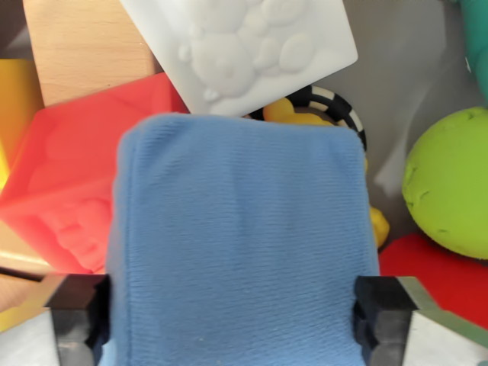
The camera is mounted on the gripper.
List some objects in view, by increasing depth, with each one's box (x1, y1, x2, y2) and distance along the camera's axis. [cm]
- white embossed block: [121, 0, 358, 116], 11.7 cm
- red rubber block: [0, 73, 187, 273], 11.9 cm
- green ball: [403, 108, 488, 259], 14.2 cm
- wooden block: [24, 0, 157, 106], 14.8 cm
- yellow block: [0, 59, 43, 190], 15.0 cm
- red rubber block: [380, 234, 488, 329], 15.1 cm
- yellow plastic toy: [263, 98, 390, 248], 15.8 cm
- wooden block: [0, 221, 53, 276], 16.7 cm
- black and white ring: [287, 85, 367, 150], 17.0 cm
- wooden block: [0, 274, 39, 313], 18.0 cm

